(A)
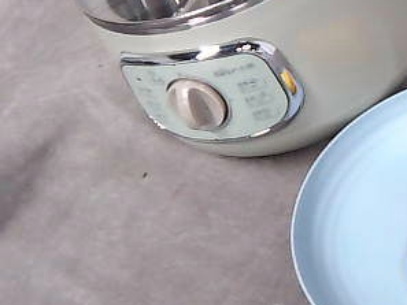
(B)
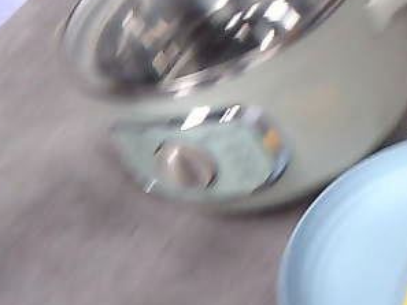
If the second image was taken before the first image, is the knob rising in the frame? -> Yes.
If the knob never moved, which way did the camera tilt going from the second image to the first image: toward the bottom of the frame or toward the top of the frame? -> Toward the bottom of the frame.
